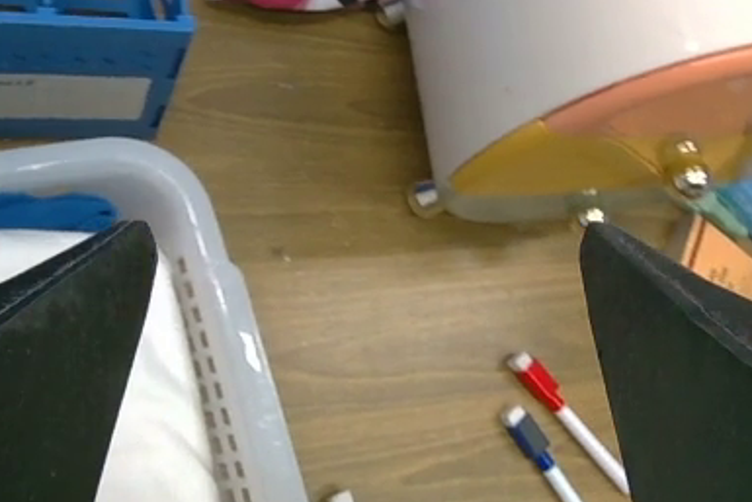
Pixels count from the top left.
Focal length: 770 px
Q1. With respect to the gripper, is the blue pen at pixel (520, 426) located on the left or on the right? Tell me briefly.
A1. From what I can see, right.

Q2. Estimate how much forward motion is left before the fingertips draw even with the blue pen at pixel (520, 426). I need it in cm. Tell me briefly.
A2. The blue pen at pixel (520, 426) is 7.3 centimeters ahead.

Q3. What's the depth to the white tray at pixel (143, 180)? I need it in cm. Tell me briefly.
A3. Its depth is about 30.6 centimeters.

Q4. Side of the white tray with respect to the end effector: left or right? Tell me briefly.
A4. Left.

